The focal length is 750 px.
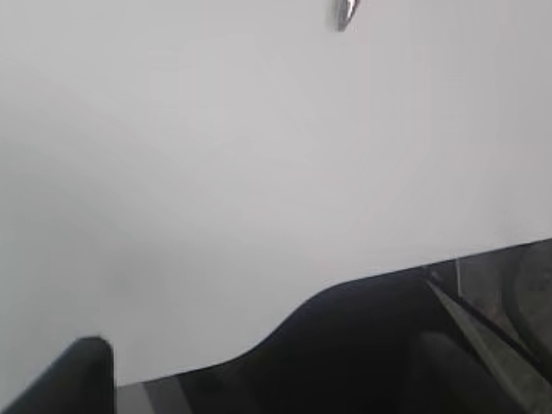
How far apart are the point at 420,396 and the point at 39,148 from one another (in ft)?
0.73

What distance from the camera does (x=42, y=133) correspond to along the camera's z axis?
0.30 metres

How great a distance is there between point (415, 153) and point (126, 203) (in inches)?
5.18

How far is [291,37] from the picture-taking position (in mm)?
320

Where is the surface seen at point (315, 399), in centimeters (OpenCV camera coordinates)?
(3.1, 15.1, 60.2)

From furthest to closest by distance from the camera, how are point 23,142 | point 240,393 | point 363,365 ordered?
point 240,393, point 363,365, point 23,142

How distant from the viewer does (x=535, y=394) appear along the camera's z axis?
49.51 inches

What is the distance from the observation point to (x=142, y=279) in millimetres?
316

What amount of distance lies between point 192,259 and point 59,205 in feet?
0.20

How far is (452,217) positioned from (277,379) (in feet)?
1.08

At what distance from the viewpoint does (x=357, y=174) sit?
0.34 meters

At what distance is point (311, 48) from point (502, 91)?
0.311 ft

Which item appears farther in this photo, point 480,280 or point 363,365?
point 480,280

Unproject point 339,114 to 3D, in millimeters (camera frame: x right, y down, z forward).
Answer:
(28, -40, 331)

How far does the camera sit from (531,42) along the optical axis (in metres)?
0.35

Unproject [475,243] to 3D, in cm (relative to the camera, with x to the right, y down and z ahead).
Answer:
(9.4, 1.7, 36.1)

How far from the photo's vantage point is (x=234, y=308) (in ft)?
1.08

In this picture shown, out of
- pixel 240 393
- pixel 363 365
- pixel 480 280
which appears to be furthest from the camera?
pixel 480 280

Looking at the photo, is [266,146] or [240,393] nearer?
[266,146]

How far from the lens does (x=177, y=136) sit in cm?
31.2

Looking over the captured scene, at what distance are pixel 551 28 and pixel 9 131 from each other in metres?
0.24

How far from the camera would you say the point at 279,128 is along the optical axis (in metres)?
0.32

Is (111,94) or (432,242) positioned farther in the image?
(432,242)
